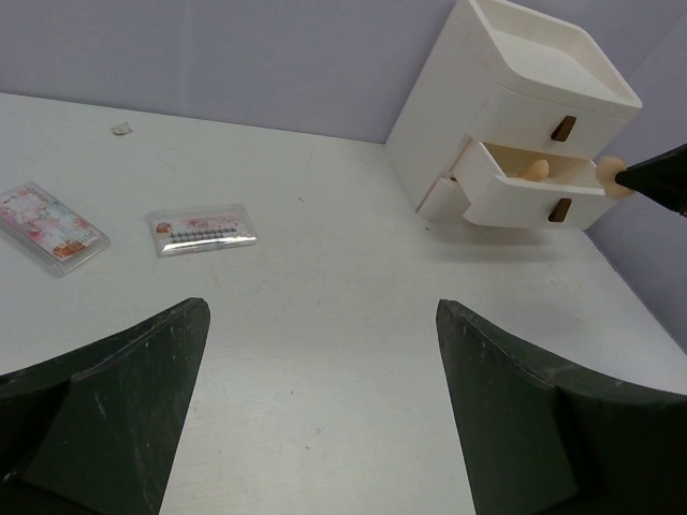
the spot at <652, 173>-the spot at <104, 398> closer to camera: The spot at <104, 398>
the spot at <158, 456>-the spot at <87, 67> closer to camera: The spot at <158, 456>
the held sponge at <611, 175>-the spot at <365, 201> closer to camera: The held sponge at <611, 175>
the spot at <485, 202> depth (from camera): 0.560 metres
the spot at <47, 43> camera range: 0.527 metres
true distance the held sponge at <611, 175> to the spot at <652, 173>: 0.045 metres
